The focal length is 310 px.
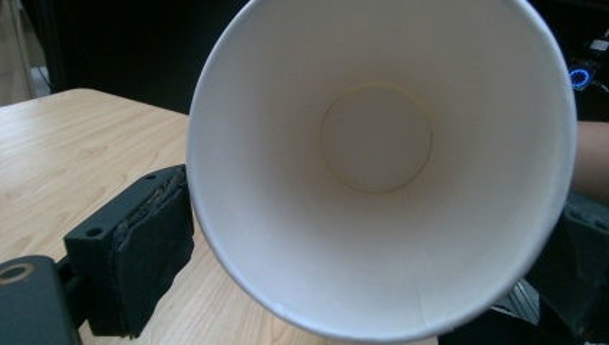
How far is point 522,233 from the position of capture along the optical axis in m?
0.061

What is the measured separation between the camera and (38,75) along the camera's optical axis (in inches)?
56.31

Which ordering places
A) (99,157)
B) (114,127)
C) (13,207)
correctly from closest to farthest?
1. (13,207)
2. (99,157)
3. (114,127)

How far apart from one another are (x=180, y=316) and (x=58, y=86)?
59.23 inches

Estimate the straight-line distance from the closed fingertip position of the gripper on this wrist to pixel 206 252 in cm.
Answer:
21.0

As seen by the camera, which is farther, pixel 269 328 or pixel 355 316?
pixel 269 328

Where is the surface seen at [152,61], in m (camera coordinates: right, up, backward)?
(-0.578, 0.426, -1.182)

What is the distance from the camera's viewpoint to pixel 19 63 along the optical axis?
1.376 meters

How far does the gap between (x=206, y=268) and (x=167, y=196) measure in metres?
0.215

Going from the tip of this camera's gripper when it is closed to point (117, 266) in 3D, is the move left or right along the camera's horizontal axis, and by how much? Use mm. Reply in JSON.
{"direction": "left", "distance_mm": 47}

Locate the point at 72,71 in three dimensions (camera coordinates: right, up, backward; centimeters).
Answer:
(-94.1, 41.2, -125.4)

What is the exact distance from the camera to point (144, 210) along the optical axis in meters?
0.070

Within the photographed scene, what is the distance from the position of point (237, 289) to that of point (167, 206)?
0.670 ft

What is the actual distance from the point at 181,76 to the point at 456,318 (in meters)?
1.298

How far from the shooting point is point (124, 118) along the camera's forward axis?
19.17 inches

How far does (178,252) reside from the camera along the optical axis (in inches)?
3.22

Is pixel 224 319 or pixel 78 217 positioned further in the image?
pixel 78 217

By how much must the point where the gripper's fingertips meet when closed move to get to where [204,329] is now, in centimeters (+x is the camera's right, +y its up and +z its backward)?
(-8.1, -10.5, -10.9)

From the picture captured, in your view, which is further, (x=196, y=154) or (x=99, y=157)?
(x=99, y=157)

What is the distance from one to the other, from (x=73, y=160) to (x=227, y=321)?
28.4 cm

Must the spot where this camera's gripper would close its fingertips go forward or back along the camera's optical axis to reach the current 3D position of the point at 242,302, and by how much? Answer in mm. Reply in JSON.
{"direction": "forward", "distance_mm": 135}

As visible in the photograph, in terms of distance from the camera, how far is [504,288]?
0.202ft

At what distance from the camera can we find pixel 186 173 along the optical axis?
0.082 m

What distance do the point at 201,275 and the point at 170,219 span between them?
207 millimetres

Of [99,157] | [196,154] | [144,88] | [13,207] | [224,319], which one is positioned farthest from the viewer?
[144,88]

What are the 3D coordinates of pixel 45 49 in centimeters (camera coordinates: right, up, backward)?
(-102.0, 48.4, -121.7)

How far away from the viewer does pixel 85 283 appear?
0.062m
